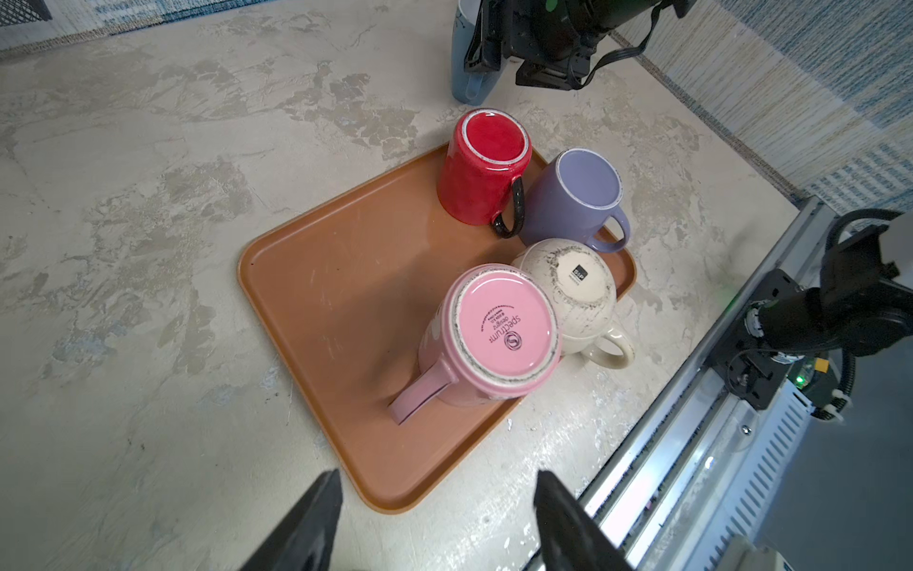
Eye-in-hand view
In a NumPy image array indexed as img[row, col] with row 0 at the top, is the row index of the pink mug at 490,348 larger than that of the red mug at 490,151?
1) no 2) yes

2)

With scissors working up from the picture's bottom, which of the blue mug at 471,86 or the pink mug at 490,348 do they reach first?
1) the blue mug 2) the pink mug

2)

